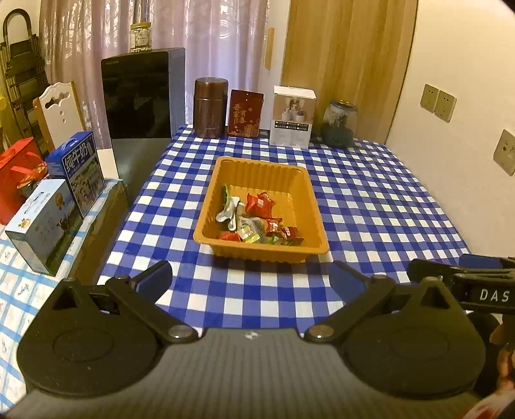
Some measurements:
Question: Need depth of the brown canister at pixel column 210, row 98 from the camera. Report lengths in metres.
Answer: 0.713 metres

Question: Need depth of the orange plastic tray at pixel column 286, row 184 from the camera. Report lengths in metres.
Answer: 0.586 metres

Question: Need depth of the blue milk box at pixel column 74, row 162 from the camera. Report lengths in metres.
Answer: 0.707 metres

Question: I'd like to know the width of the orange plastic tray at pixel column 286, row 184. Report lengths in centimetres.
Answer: 21.8 centimetres

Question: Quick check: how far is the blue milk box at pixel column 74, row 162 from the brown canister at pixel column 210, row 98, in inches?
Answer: 21.9 inches

